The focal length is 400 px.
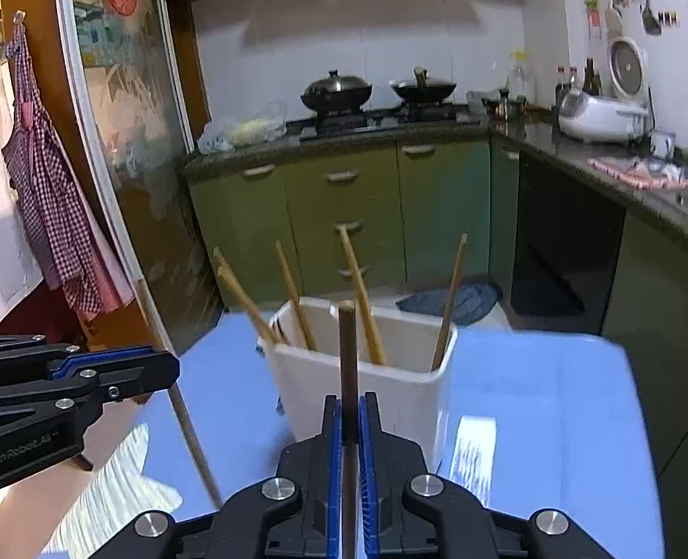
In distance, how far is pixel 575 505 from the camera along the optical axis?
0.915 ft

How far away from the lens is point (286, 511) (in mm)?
69

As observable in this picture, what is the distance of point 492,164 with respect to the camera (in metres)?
1.57

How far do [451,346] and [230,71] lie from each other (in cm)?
205.1

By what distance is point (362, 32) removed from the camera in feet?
5.85

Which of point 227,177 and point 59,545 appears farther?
point 227,177

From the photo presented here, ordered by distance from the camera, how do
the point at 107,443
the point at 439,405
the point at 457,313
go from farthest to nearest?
the point at 457,313 → the point at 107,443 → the point at 439,405

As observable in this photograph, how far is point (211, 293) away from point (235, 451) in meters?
1.49

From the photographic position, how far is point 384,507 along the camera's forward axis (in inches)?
2.79

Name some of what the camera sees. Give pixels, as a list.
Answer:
- darker chopstick [348,470]

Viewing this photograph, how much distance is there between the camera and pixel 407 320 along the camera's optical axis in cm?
30.2

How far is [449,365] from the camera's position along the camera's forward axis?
261 mm

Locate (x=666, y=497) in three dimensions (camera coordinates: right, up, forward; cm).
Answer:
(72.2, -46.2, 58.1)

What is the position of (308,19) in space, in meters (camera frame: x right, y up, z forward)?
(-0.177, 1.327, 1.739)

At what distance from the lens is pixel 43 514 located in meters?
1.00

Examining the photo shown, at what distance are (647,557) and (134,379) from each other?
0.41m

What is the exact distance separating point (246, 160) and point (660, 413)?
5.284ft

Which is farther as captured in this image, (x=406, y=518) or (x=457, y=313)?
(x=457, y=313)
